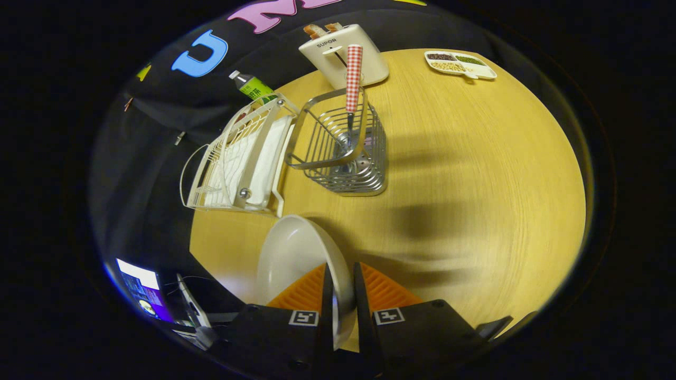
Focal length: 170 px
From the lens, the wooden table at [475, 184] is about 0.15 meters away.
The depth of the white dish rack at [237, 159] is 0.42 meters.
Measured from the camera, the spot at pixel [342, 93] is 0.15 meters away.
